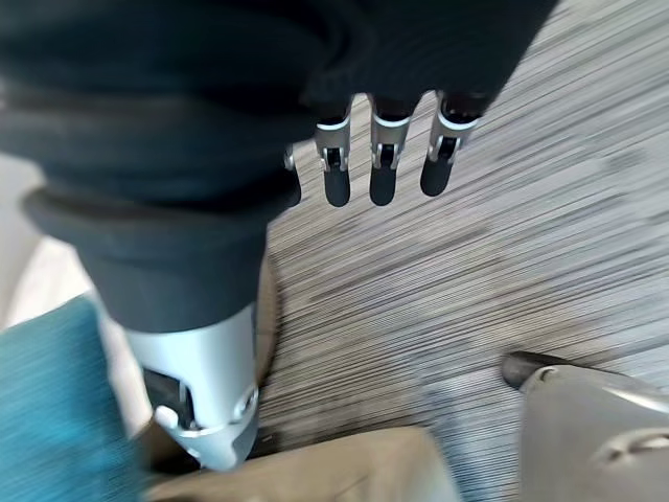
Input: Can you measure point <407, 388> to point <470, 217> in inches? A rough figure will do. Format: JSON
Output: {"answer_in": 13}
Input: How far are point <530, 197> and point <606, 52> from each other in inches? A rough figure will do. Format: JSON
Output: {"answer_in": 12}
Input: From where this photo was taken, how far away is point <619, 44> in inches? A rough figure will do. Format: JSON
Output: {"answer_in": 23}
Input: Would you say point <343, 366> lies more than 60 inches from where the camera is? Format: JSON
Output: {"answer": false}
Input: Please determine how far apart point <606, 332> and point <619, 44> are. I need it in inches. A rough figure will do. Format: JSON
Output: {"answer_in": 20}
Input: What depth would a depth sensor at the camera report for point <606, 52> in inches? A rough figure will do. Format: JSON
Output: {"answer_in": 23}
